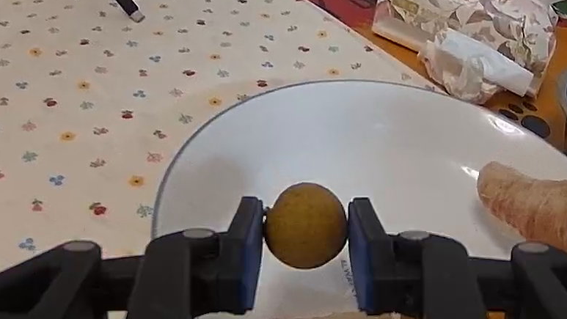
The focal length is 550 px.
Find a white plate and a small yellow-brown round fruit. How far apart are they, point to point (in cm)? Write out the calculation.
White plate: pixel (397, 146), depth ~ 27.3 cm
Small yellow-brown round fruit: pixel (304, 221), depth ~ 13.9 cm
Gap in the image plane ~ 4.6 cm
Depth gap = 27.3 - 13.9 = 13.4 cm
Distance = sqrt(gap in the image plane**2 + depth gap**2) = sqrt(4.6**2 + 13.4**2) = 14.2 cm
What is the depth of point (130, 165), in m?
0.254
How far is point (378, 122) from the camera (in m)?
0.275
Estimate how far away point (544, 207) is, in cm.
20.4
